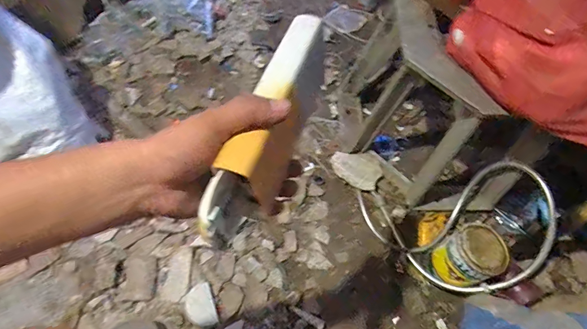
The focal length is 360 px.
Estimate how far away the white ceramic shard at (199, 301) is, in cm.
70.9
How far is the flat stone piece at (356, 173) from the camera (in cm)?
89.1
